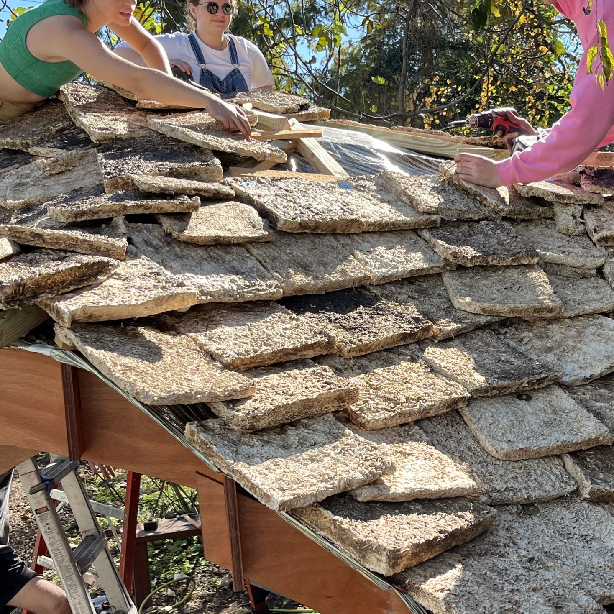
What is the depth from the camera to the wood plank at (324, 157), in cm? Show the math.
Opposite edges: (306, 137), (340, 179)
Actual span parallel to the image plane ~ 18.4 cm
Span in the image = sqrt((340 - 306)**2 + (179 - 137)**2) = 54 px
Focal length ~ 920 px
Distance from the camera = focal length * actual span / span in the image = 920 * 18.4 / 54 = 313.5 cm
